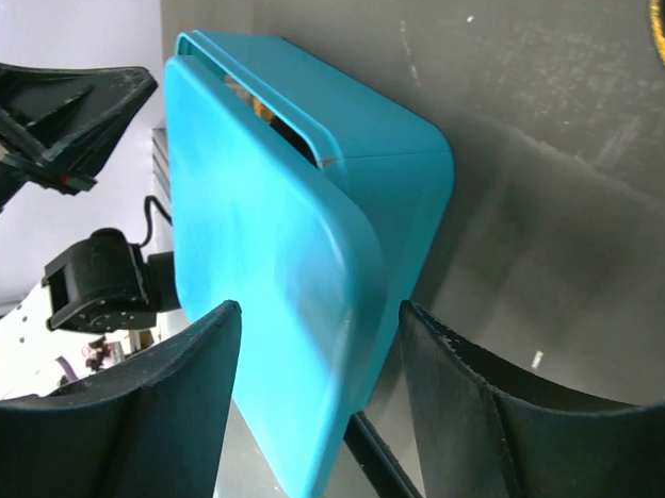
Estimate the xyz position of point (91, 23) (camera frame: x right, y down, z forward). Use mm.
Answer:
(-311, -291, 533)

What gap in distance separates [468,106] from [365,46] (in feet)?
0.227

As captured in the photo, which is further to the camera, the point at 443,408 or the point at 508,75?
the point at 508,75

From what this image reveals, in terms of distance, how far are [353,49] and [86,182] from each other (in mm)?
205

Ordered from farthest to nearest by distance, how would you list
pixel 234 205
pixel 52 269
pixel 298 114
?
pixel 52 269, pixel 234 205, pixel 298 114

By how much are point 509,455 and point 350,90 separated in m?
0.161

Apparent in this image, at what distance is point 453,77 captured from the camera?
0.156 meters

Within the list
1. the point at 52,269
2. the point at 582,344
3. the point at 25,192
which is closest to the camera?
the point at 582,344

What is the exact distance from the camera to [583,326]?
0.427 feet

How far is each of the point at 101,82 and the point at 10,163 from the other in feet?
0.243

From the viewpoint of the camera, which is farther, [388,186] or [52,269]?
[52,269]

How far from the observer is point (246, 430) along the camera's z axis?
463mm

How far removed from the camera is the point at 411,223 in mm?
163

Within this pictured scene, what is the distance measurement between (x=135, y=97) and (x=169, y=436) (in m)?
0.246

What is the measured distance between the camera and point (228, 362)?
0.417 feet

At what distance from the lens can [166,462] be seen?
7.8cm

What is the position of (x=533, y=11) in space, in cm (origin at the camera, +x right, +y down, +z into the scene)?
(6.1, -7.3, 12.7)

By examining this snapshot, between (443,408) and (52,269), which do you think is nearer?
(443,408)

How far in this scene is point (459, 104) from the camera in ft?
0.512

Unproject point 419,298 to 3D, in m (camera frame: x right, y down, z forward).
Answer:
(0.040, 0.023, 0.193)

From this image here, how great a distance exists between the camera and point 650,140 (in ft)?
0.352

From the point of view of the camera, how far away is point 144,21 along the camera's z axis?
0.561m

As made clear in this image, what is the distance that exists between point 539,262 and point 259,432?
0.167 m
